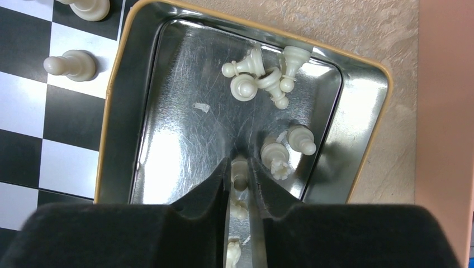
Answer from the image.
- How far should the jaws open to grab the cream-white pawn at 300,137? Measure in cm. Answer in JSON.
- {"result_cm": 1.6}
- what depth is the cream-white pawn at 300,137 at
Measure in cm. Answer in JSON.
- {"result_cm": 15.1}
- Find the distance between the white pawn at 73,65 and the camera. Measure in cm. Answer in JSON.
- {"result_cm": 11.5}
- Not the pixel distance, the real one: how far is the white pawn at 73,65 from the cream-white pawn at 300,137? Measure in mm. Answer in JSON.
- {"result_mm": 127}
